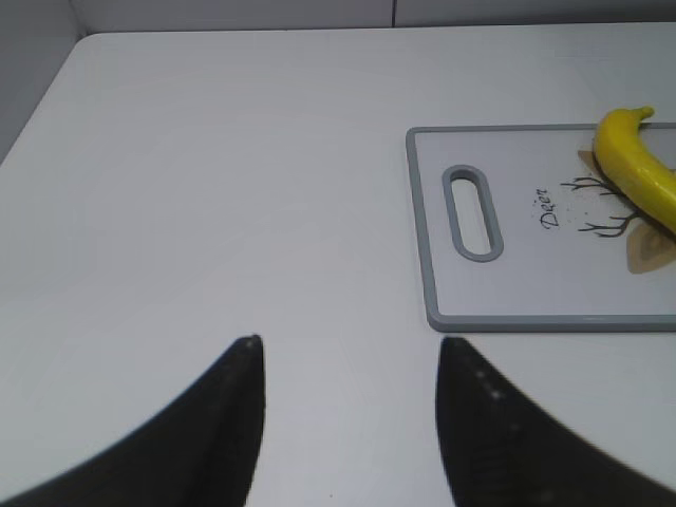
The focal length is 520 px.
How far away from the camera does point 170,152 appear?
51.5cm

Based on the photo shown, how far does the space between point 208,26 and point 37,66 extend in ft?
0.67

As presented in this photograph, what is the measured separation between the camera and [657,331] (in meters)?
0.38

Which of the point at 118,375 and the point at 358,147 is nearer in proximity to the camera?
the point at 118,375

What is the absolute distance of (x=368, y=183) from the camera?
1.580 ft

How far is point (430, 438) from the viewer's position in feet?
1.09

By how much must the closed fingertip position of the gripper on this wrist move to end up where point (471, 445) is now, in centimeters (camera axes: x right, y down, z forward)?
(2.1, 0.5, -2.7)

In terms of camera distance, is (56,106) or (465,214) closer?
(465,214)

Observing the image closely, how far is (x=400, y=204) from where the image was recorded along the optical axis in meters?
0.46

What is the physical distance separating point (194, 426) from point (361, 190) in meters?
0.40

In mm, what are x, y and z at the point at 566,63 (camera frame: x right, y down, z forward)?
(257, -198, 597)

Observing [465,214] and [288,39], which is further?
[288,39]

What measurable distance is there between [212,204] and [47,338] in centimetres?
16.7

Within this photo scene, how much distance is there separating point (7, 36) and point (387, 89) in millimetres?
389

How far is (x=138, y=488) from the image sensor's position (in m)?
0.06

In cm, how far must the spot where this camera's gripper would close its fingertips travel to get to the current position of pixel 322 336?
26.3

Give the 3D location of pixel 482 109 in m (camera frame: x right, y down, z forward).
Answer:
(0.148, -0.135, 0.547)

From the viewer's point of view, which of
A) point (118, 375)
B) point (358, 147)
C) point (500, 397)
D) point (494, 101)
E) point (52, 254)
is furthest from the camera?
point (494, 101)

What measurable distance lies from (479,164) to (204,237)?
0.26 meters

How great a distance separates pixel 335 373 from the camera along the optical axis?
36.1cm

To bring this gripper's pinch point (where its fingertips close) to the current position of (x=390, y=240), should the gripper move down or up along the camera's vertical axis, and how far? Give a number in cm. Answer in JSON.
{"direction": "up", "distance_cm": 3.0}

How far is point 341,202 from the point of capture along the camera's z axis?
466 mm

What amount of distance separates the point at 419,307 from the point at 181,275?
0.19 meters

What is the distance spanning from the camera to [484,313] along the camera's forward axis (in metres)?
0.38

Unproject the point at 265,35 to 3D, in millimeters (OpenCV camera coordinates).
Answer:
(-95, -254, 654)

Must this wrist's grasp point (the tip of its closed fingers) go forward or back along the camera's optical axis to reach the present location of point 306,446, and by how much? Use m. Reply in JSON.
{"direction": "forward", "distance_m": 0.210}

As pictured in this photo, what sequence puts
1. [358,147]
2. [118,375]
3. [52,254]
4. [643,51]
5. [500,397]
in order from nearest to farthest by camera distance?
[500,397] → [118,375] → [52,254] → [358,147] → [643,51]
